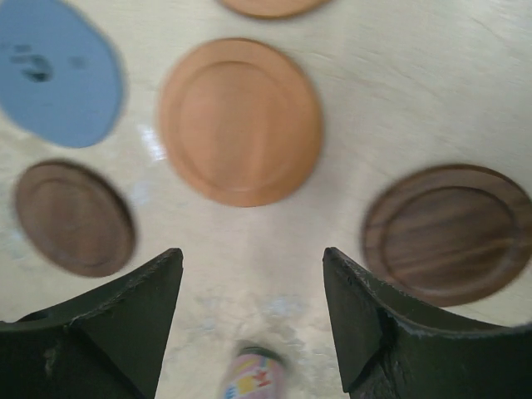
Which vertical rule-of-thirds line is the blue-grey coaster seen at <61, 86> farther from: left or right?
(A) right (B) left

(A)

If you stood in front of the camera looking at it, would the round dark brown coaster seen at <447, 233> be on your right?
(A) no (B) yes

(A)

